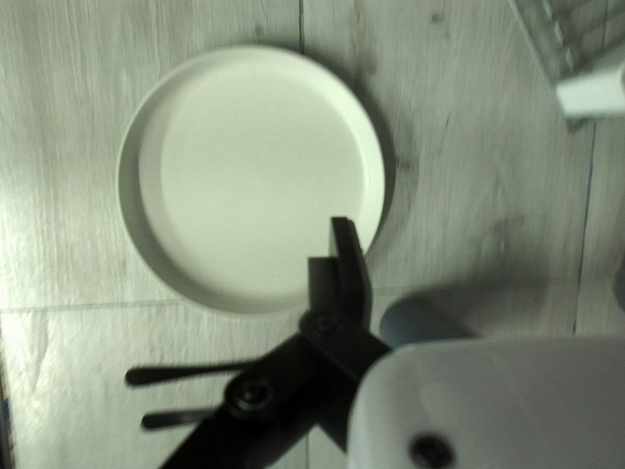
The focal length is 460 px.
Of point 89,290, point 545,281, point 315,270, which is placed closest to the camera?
point 315,270

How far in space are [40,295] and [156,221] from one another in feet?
0.449

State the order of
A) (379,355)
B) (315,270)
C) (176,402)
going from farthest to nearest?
(176,402), (315,270), (379,355)

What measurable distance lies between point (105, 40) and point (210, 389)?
36.0 centimetres

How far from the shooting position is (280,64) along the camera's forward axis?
0.432m

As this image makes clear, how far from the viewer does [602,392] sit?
75 millimetres

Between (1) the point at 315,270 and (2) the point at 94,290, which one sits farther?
(2) the point at 94,290

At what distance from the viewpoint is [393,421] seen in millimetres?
73

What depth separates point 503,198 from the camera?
50.2cm

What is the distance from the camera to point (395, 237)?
494mm

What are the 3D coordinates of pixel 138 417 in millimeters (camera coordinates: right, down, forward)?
(-185, 195, 492)

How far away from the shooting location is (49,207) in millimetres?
440

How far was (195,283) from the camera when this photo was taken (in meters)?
0.466

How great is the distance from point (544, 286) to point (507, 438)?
51.5 centimetres

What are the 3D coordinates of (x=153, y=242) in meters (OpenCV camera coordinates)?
(-0.156, 0.008, 0.453)

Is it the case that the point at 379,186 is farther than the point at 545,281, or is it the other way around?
the point at 545,281

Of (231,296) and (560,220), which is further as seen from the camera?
(560,220)

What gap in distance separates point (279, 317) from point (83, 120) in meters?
0.272

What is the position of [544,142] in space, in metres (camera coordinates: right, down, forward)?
(0.241, -0.096, 0.496)

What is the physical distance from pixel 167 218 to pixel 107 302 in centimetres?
10.6

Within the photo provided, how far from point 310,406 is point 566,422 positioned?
0.053m

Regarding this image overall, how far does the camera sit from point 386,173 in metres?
0.480

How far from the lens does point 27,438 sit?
0.479 meters
